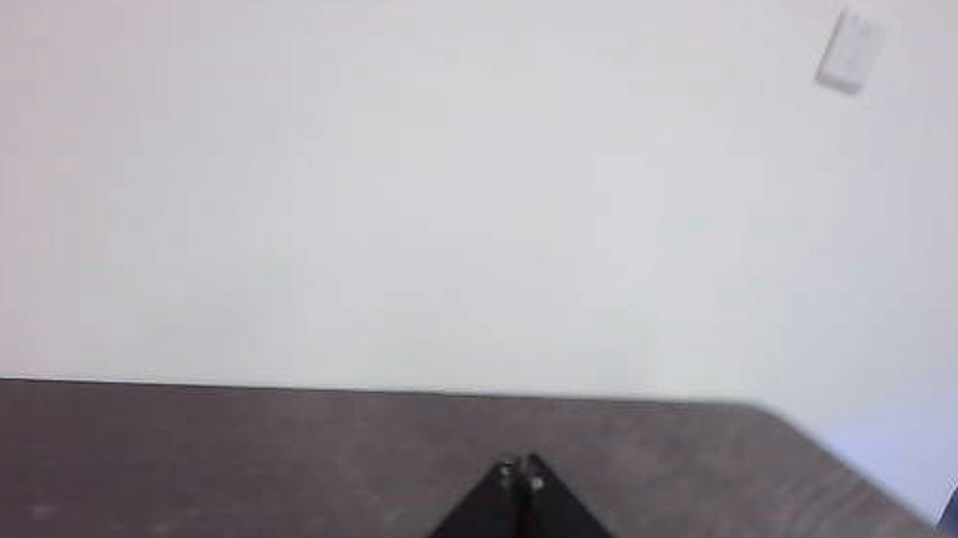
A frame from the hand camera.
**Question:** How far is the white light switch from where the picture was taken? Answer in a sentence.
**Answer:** Relative to the camera, the white light switch sits at a depth of 40.0 in.

